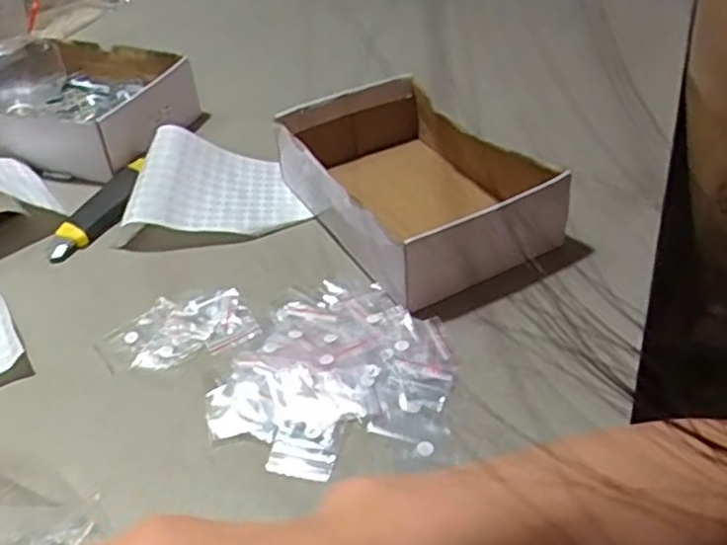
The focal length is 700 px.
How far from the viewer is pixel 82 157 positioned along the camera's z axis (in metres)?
0.660

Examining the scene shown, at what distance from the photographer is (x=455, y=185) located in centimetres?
61.3

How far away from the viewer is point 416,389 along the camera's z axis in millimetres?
447

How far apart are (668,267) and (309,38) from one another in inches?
23.65

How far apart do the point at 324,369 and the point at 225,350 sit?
7.6 centimetres

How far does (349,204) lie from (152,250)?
0.186 meters

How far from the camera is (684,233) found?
73.2 centimetres

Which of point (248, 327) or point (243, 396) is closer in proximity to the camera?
point (243, 396)

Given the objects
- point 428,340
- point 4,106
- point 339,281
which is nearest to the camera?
point 428,340

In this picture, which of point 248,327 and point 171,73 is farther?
point 171,73

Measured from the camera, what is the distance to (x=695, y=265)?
0.735 meters

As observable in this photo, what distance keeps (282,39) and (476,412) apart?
0.792 m

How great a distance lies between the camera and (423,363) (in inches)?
18.20

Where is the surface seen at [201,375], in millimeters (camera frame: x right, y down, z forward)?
(-110, 70, 474)

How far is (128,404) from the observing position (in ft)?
1.516

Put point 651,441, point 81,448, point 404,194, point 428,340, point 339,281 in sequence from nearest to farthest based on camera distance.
point 651,441
point 81,448
point 428,340
point 339,281
point 404,194

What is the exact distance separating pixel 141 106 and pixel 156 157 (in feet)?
0.285

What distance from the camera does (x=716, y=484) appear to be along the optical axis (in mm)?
343

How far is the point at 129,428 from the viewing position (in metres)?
0.447

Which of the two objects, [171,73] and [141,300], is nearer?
[141,300]

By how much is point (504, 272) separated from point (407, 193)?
0.364 feet

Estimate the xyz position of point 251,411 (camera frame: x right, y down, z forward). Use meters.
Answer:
(-0.070, 0.087, 0.439)

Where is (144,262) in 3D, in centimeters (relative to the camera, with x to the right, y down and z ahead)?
(-18.1, -0.9, 58.0)
